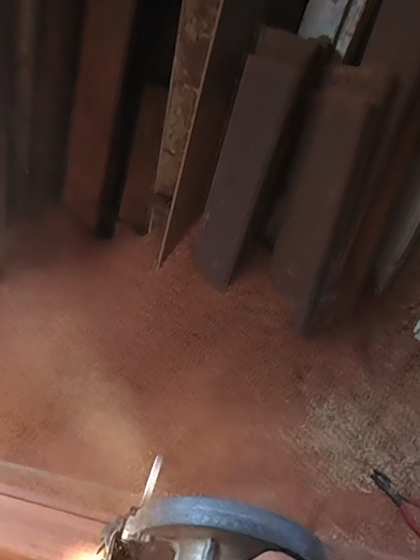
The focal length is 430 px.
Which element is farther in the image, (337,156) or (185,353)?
(185,353)

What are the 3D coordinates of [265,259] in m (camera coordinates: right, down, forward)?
(0.135, -0.050, 1.052)

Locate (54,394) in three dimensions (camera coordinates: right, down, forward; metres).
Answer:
(-0.380, 0.281, 1.057)

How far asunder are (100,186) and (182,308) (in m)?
0.409

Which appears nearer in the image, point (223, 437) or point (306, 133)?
point (306, 133)

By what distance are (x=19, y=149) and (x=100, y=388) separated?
2.154ft

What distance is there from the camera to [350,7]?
80.3cm

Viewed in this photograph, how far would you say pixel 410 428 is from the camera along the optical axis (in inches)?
41.90

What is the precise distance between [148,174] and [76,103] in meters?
0.245

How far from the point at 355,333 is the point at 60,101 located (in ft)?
3.123

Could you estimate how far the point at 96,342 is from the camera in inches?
43.89

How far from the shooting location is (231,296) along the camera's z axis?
3.562ft

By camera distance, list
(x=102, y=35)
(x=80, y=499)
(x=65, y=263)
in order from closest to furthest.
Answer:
(x=80, y=499)
(x=102, y=35)
(x=65, y=263)

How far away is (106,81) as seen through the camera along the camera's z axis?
1038 mm

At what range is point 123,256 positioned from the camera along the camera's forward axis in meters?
1.200

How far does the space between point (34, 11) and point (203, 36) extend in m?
0.380

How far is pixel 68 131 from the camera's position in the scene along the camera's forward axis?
112.6 centimetres

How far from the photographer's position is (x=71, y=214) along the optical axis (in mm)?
1225

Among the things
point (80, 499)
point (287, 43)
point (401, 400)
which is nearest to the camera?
point (80, 499)

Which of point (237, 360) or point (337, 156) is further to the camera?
point (237, 360)

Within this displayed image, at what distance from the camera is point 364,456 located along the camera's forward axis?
1030 mm

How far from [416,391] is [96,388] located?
811 millimetres

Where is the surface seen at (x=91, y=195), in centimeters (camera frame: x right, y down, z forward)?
(-32.9, -23.5, 120.1)
